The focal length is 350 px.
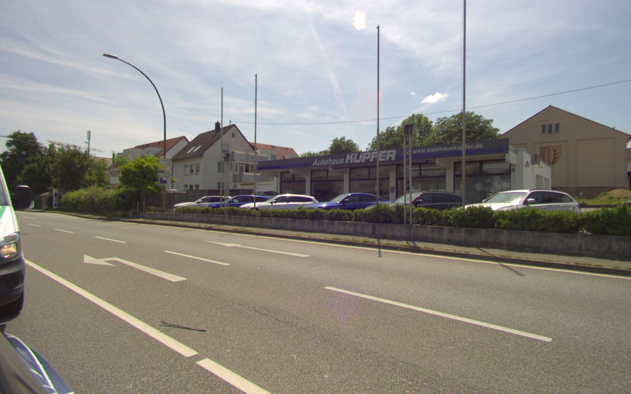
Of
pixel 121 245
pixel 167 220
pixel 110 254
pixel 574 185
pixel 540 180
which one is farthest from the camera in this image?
pixel 574 185

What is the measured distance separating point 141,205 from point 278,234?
59.4 feet

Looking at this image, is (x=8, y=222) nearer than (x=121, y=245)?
Yes

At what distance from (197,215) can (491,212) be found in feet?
49.1

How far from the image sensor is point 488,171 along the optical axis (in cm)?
2096

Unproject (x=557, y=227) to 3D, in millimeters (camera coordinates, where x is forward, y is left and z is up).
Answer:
(8003, -5542, -678)

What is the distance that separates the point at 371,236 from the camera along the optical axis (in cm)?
1146

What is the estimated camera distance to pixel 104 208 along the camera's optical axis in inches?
1156

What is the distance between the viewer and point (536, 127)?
47158mm

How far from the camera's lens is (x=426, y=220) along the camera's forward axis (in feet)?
34.4

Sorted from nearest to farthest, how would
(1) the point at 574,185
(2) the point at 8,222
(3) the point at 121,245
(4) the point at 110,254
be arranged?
(2) the point at 8,222 < (4) the point at 110,254 < (3) the point at 121,245 < (1) the point at 574,185

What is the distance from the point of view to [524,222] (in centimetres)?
852

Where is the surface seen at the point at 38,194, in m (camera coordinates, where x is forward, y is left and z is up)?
(59.56, 47.32, 0.41)

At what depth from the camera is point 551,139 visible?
151ft

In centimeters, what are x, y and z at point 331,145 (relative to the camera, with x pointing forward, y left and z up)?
(5945, -268, 846)

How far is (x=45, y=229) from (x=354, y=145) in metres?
43.8

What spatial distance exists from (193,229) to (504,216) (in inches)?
520

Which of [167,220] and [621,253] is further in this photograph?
[167,220]

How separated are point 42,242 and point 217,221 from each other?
716 cm

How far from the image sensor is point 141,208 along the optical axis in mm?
26365

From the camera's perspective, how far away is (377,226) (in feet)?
37.1

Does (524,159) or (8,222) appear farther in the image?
(524,159)

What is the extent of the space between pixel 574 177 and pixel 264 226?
152 feet
